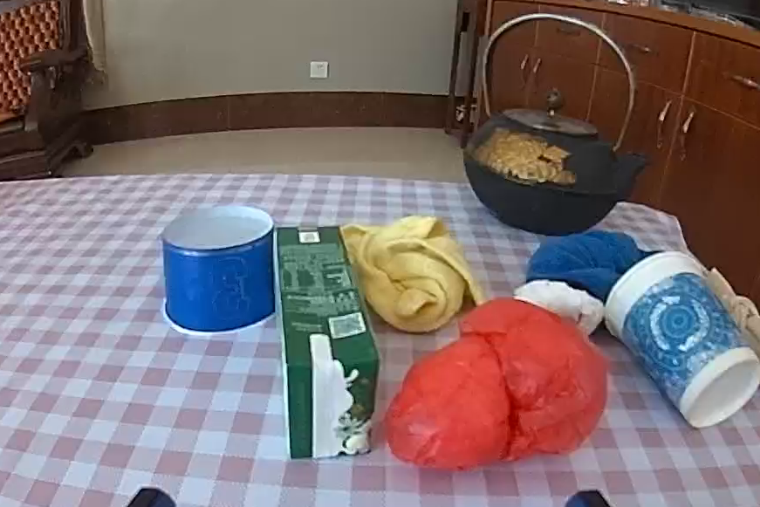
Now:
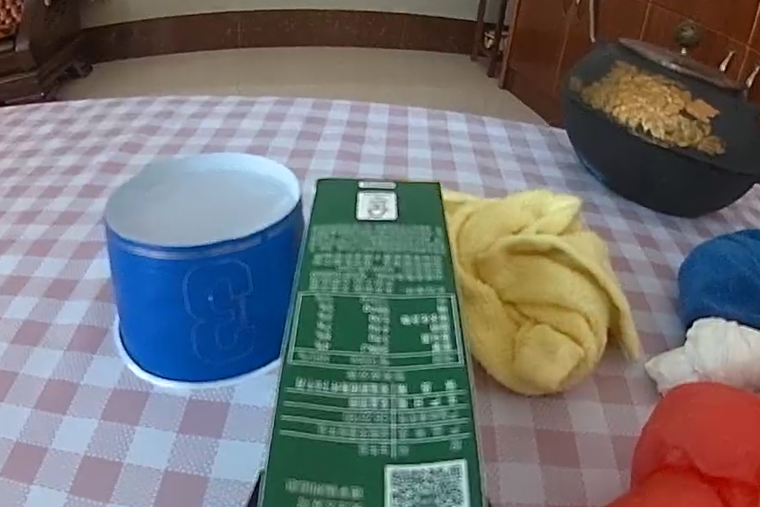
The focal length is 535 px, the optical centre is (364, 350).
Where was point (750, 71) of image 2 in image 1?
[683, 116]
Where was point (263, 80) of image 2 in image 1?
[253, 160]
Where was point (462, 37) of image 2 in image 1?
[436, 111]
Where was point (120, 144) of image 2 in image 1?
[151, 207]
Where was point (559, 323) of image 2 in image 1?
[422, 286]
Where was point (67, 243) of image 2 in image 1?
[123, 267]
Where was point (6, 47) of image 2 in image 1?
[16, 127]
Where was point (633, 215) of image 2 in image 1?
[518, 238]
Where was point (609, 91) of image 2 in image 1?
[489, 150]
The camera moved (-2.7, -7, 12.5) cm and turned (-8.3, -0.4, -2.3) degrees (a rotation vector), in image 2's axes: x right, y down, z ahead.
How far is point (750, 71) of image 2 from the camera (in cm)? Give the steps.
Same point in image 1: (683, 116)
Lens distortion: too large to triangulate
Depth ≈ 81.2 cm
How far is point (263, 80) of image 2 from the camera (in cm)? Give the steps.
Same point in image 1: (253, 160)
Lens distortion: too large to triangulate
Depth ≈ 181.1 cm
